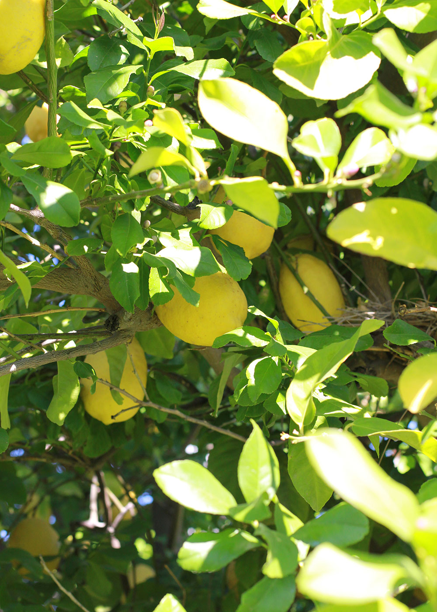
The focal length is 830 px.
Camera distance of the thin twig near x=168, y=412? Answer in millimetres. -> 821 millimetres.
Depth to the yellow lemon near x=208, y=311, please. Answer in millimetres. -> 682 millimetres.
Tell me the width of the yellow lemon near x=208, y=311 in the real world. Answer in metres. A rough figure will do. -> 0.07 metres.
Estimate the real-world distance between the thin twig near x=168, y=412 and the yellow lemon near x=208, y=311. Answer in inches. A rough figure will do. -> 7 inches.
